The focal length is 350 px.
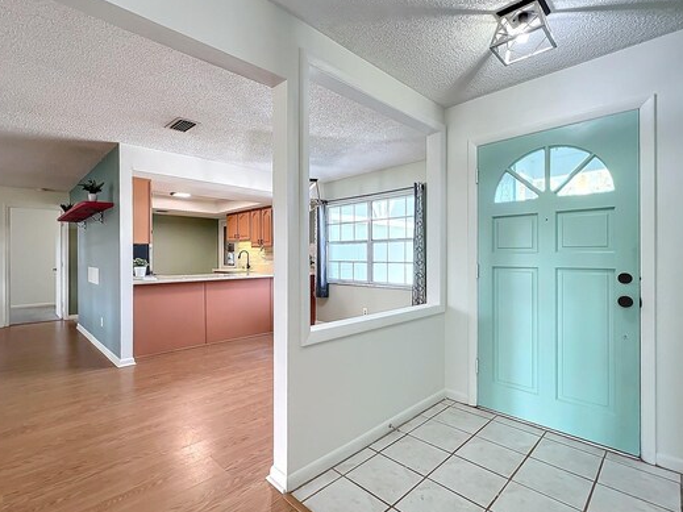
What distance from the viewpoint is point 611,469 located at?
2046mm

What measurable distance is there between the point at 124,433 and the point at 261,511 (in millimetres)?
1255

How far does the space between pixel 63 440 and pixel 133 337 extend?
1.76 meters

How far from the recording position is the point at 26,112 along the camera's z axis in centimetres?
270

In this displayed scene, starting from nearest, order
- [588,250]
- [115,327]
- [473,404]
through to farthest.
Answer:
[588,250] < [473,404] < [115,327]

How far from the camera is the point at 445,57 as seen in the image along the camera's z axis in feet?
7.25

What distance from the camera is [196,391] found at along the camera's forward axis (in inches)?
119

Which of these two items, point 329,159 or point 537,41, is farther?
point 329,159

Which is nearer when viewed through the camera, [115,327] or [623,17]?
[623,17]

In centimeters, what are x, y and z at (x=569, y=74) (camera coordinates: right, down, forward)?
(146, -117, 239)

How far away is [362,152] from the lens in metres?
4.19

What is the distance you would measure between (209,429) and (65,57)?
8.25ft

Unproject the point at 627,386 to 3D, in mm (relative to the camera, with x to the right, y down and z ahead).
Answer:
(1681, 774, 2204)

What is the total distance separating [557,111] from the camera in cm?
243

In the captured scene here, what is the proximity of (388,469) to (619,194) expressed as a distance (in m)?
2.11

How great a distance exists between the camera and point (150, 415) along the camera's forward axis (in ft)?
8.31

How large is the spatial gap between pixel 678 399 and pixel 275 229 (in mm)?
2376

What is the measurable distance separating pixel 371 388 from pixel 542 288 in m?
1.36

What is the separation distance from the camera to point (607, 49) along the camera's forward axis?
2.20 m

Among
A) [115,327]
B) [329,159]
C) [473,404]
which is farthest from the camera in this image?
[329,159]

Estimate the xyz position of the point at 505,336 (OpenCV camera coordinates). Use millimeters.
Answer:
(1192, 590, 2664)

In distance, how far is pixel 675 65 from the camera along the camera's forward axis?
2069 mm
